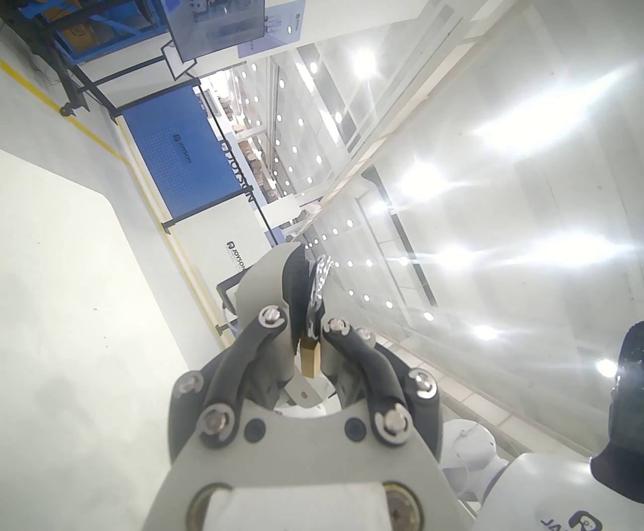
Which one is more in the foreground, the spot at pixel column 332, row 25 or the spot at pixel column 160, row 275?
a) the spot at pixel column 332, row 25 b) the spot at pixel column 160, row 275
b)

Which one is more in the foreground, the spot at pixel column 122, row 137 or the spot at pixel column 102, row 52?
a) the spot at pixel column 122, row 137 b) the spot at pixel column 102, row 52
b)

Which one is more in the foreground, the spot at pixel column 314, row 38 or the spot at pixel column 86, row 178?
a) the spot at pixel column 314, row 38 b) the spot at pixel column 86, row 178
b)

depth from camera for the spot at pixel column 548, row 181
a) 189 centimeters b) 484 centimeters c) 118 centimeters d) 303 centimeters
d)

